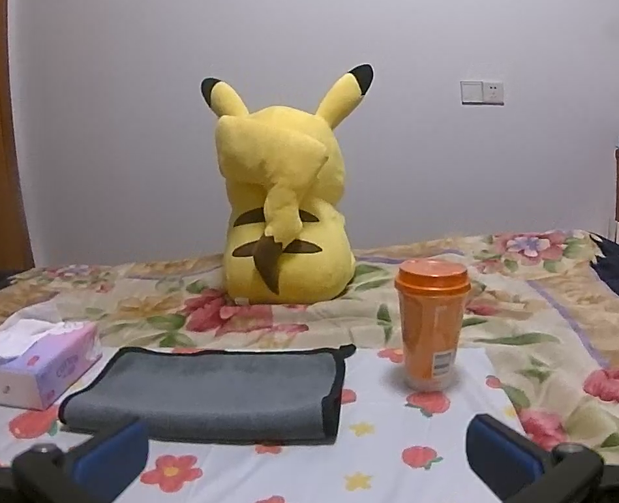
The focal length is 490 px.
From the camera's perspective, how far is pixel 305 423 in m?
0.425

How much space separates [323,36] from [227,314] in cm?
128.8

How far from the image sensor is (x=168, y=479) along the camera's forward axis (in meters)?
0.380

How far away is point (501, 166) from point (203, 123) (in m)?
1.156

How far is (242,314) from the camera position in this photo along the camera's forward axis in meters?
0.813

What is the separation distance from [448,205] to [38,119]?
1.770 meters

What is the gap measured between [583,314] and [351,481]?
1.803 feet

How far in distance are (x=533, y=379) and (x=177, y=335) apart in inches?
21.31

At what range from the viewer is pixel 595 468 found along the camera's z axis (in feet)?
0.236

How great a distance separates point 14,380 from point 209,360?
0.252 m

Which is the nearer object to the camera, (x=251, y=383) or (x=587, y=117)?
(x=251, y=383)

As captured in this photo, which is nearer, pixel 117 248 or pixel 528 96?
pixel 528 96

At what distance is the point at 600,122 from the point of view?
5.414 feet

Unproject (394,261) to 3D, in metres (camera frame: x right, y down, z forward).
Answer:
(0.183, 0.019, 1.028)

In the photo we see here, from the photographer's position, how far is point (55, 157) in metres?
1.873

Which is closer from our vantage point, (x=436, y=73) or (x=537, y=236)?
(x=537, y=236)

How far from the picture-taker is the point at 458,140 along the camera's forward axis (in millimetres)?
1749

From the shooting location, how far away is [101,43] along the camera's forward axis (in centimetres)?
173.9

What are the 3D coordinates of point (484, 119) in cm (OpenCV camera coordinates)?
(66.3, -51.5, 171.6)

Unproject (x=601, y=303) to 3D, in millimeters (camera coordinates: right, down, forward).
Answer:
(522, 79, 748)

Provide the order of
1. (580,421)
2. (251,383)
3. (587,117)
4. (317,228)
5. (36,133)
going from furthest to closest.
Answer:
(36,133), (587,117), (317,228), (251,383), (580,421)

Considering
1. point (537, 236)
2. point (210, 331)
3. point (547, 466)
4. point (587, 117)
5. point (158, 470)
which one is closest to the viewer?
point (547, 466)

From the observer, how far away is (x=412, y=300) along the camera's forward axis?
1.597 feet
